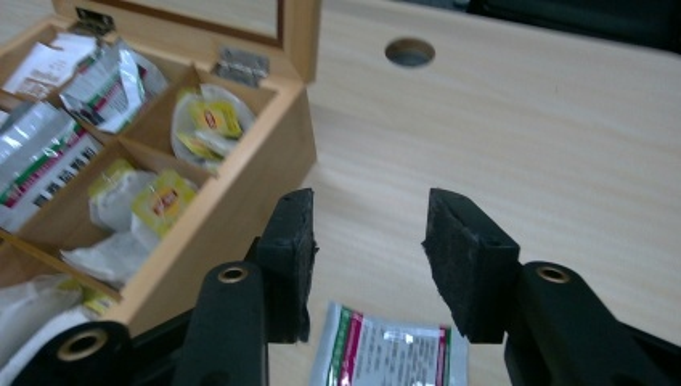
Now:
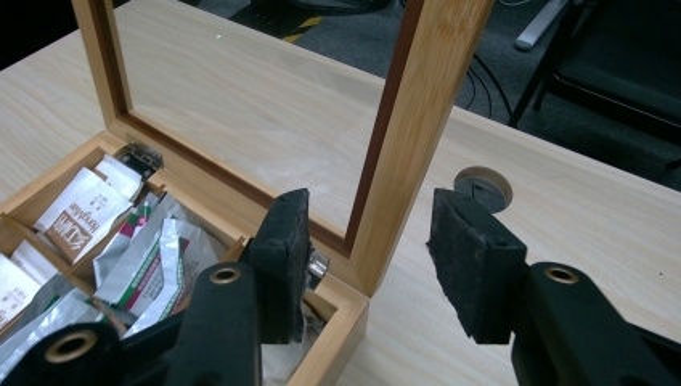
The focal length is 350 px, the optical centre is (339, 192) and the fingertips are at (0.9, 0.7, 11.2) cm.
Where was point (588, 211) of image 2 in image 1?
[499, 56]
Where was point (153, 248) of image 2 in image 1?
[114, 74]
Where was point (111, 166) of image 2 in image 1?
[65, 41]
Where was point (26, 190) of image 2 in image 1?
out of view
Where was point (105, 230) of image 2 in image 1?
[67, 77]
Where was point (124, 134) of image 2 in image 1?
[73, 8]
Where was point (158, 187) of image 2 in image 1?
[111, 41]
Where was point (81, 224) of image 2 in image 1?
[44, 81]
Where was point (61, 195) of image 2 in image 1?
[21, 66]
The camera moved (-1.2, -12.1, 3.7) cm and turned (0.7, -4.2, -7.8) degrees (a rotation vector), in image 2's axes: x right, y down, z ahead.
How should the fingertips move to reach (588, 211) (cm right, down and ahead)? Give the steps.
In image 1: (499, 56)
Lens distortion: small
With the camera's turn undone = (499, 56) rotated by (-0.7, 4.2, 7.8) degrees = (548, 81)
Shift in y = 81 − 211 = -130 px
Pixels from centre = 81 − 192 = -111 px
Depth = (focal length × move down − pixels from centre × move ahead) / shift = (350 × (-12.1) − (-111) × 3.7) / (-130) = (-4235 − (-410.7)) / (-130) = -3824.3 / (-130) = 29.4 cm
Right of the camera ≈ 21.1 cm
Down from the camera ≈ 1.6 cm
Offset = (right, down, depth) − fingertips = (21.1, 1.6, 29.4) − (0.9, 0.7, 11.2) = (20.2, 0.9, 18.2) cm
Between the fingers? no
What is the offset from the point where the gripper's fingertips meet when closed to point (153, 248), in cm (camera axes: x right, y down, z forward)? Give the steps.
In image 1: (114, 74)
Lens distortion: small
With the camera's turn undone = (114, 74) rotated by (-0.7, 4.2, 7.8) degrees = (166, 57)
Shift in y = 57 − 248 = -191 px
Pixels from centre = 57 − 192 = -135 px
Depth = (focal length × move down − pixels from centre × move ahead) / shift = (350 × (-12.1) − (-135) × 3.7) / (-191) = (-4235 − (-499.5)) / (-191) = -3735.5 / (-191) = 19.6 cm
Right of the camera = (x − centre x) × depth / focal length = (153 − 339) × 19.6 / 350 = -10.4 cm
Down from the camera = (y − centre y) × depth / focal length = (248 − 192) × 19.6 / 350 = 3.1 cm
Offset = (right, down, depth) − fingertips = (-10.4, 3.1, 19.6) − (0.9, 0.7, 11.2) = (-11.3, 2.4, 8.4) cm
Between the fingers? no
